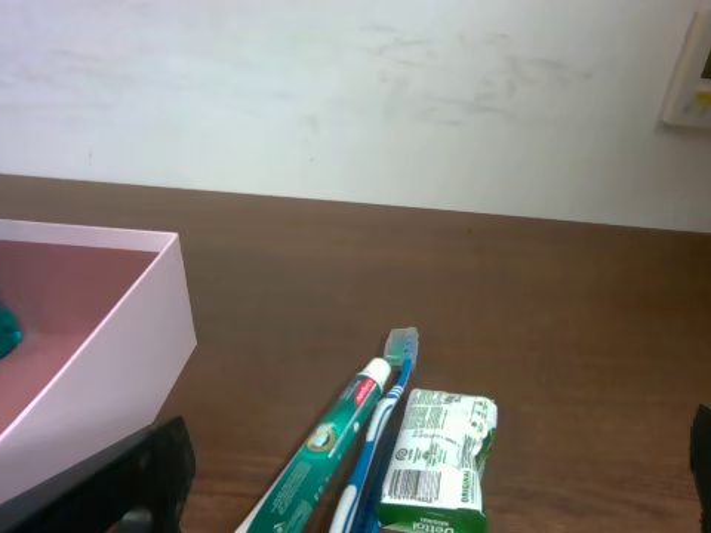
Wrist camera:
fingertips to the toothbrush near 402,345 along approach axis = 231 mm
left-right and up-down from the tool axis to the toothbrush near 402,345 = left 17 mm / down 134 mm
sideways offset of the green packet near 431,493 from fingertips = right 4 mm
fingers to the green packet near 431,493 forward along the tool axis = 96 mm
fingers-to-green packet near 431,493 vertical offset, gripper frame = down 129 mm
